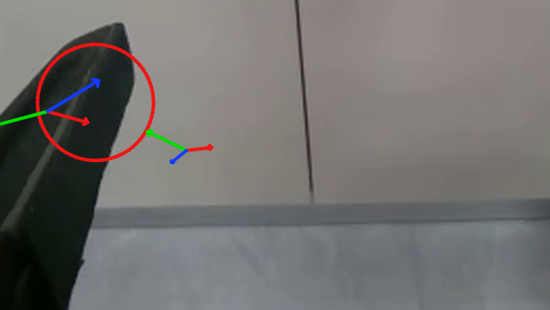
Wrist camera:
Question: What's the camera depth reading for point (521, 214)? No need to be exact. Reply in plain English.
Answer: The range from the camera to point (521, 214) is 0.89 m.

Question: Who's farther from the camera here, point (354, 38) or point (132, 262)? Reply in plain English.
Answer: Seen from the camera, of point (354, 38) and point (132, 262) the further one is point (132, 262).

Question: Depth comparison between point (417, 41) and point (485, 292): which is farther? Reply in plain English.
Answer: As for point (417, 41) and point (485, 292), the farther away is point (485, 292).

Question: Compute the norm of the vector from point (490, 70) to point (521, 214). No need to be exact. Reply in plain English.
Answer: A string stretched from point (490, 70) to point (521, 214) would measure 0.33 m.

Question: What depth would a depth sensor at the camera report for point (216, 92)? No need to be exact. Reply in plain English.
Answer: The z-distance from the camera to point (216, 92) is 0.67 m.

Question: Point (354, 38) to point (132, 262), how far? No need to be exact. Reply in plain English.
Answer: Straight-line distance, point (354, 38) to point (132, 262): 0.47 m.

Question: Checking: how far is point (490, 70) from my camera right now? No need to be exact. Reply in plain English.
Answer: The distance from the camera to point (490, 70) is 0.64 m.

